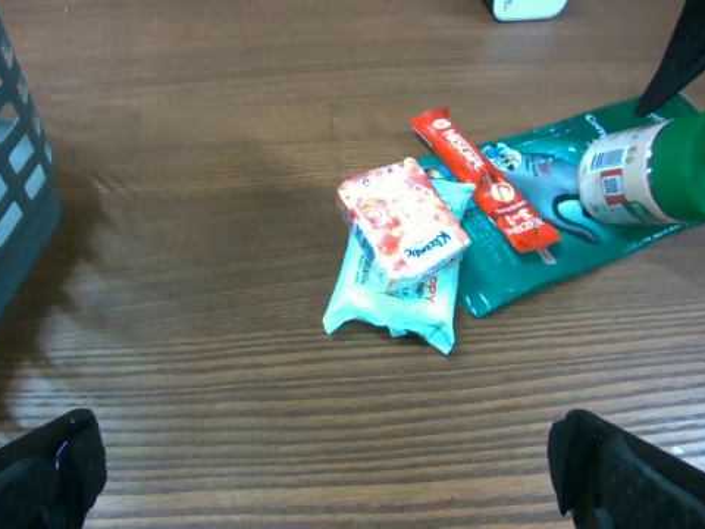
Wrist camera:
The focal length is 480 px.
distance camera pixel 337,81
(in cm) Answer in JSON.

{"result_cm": 44.6}

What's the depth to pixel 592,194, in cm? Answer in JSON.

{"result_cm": 34.8}

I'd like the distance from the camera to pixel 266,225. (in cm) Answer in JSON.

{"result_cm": 34.5}

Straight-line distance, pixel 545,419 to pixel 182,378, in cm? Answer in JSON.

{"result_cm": 21.5}

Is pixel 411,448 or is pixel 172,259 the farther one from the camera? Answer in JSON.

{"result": "pixel 172,259"}

